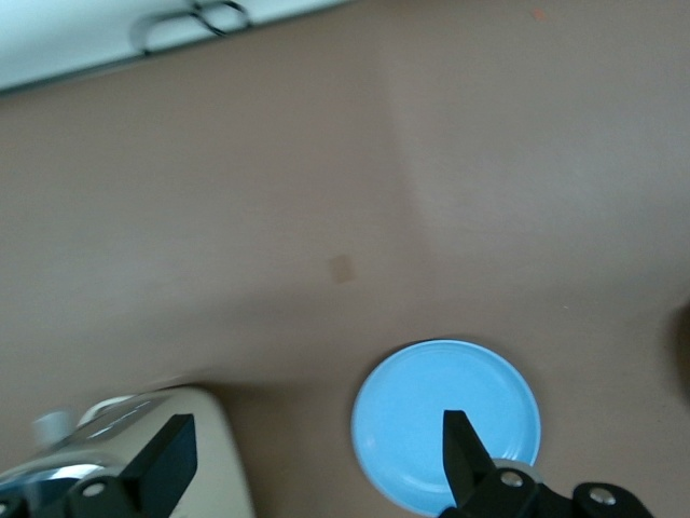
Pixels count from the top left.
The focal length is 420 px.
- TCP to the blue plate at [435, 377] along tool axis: 29.1 cm
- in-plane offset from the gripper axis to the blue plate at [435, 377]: Right 10.6 cm, down 8.9 cm
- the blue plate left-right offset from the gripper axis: Right 10.6 cm
